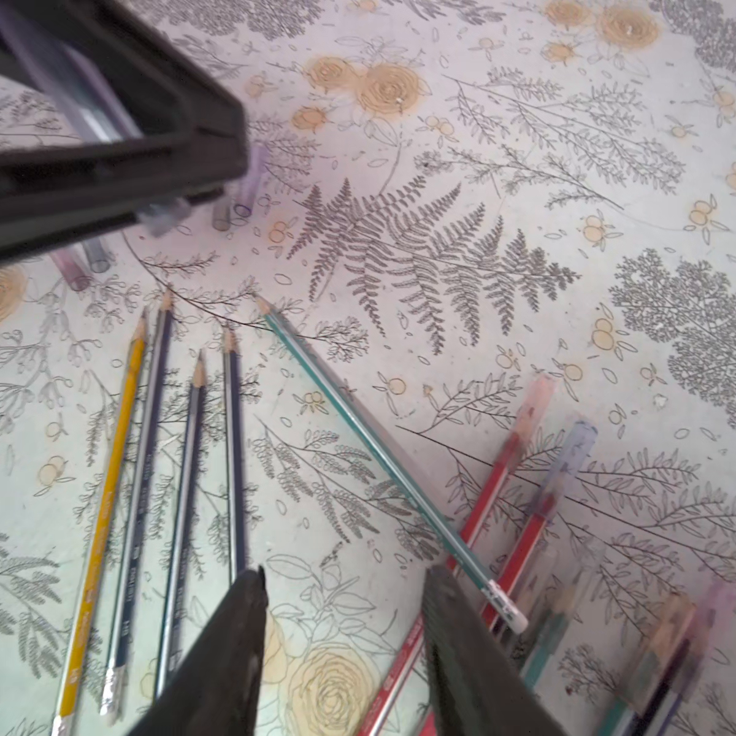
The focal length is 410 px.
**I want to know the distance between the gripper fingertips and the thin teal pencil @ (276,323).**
14.6 centimetres.

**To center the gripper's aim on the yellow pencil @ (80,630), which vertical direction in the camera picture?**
Down.

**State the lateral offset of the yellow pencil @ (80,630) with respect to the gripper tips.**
Left by 10.9 centimetres.

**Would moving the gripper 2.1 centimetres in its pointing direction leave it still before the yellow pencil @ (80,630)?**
Yes.

